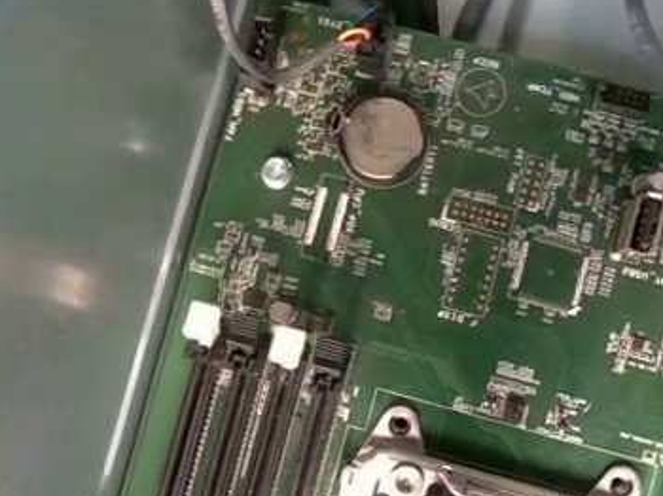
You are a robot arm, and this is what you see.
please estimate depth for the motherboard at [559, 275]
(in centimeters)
18.1 cm.
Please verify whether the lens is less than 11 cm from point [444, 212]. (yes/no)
No.
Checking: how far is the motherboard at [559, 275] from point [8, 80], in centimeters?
Around 12.6 cm, point to point.
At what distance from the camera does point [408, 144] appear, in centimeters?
That's 18.3 cm.
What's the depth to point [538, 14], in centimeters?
Looks like 20.4 cm.
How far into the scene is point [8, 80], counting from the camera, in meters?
About 0.112 m from the camera.
